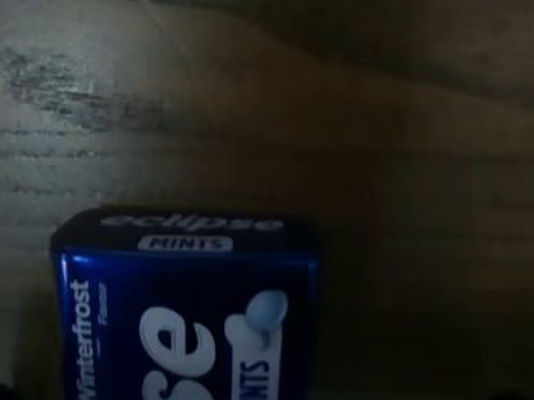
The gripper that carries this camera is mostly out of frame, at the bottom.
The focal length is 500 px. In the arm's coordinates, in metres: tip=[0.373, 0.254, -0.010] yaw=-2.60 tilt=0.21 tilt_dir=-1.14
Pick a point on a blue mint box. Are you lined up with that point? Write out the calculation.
Blue mint box: at (186, 362)
Spot straight below the gripper: (257, 390)
Gap right in the picture ~ -0.011 m
Gap up in the picture ~ 0.018 m
Picture right, in the arm's axes = (cos(yaw), sin(yaw)) = (cos(-2.60), sin(-2.60)) = (-0.857, -0.516)
Picture up, in the arm's axes = (-sin(yaw), cos(yaw)) = (0.516, -0.857)
Move = gap right * picture right + gap up * picture up = -0.011 * (-0.857, -0.516) + 0.018 * (0.516, -0.857) = (0.019, -0.010) m
Goal = tip + move = (0.373, 0.254) + (0.019, -0.010) = (0.392, 0.244) m
Length of the move = sqrt(0.019**2 + (-0.010)**2) = 0.021 m
Lined up (within 0.02 m)? 0.021 >= 0.02, so no
